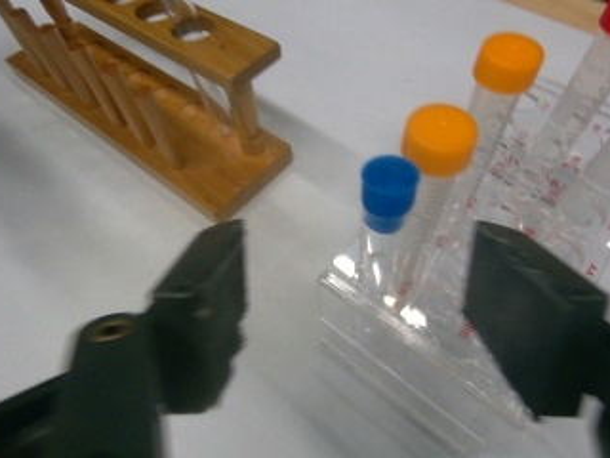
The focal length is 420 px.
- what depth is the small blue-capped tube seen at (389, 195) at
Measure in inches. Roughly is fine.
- 4 inches.
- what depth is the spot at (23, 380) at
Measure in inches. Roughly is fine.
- 8 inches.
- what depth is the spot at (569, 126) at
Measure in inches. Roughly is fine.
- 7 inches.
